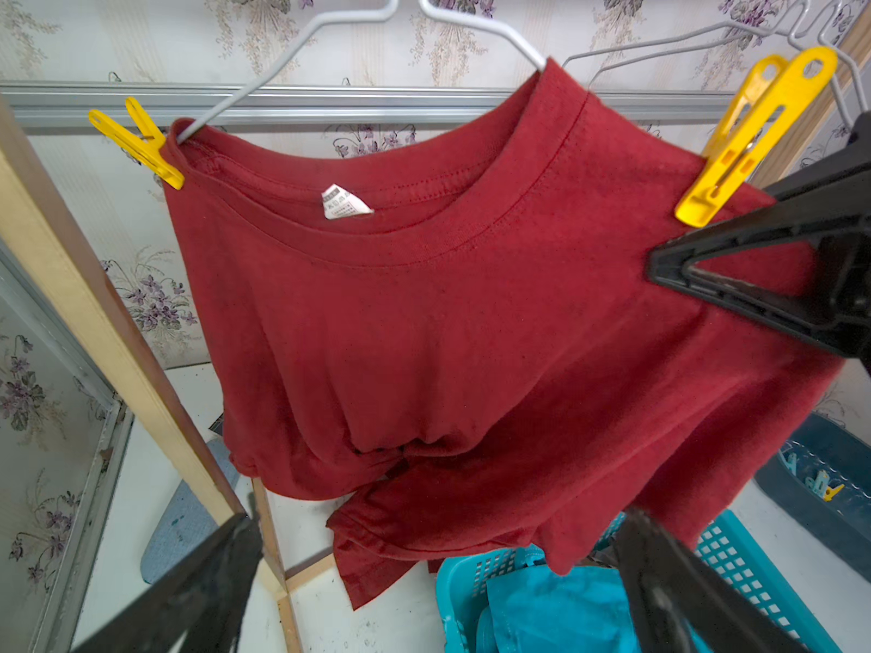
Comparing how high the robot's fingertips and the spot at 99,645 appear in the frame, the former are higher.
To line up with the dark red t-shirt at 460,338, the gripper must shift right.
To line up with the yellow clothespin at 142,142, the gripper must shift left.
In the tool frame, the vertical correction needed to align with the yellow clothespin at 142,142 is 8 cm up.
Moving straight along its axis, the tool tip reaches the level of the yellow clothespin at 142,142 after 12 cm.
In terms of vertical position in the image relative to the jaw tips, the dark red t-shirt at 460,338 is further up.
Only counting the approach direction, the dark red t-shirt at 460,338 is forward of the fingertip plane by 14 cm.
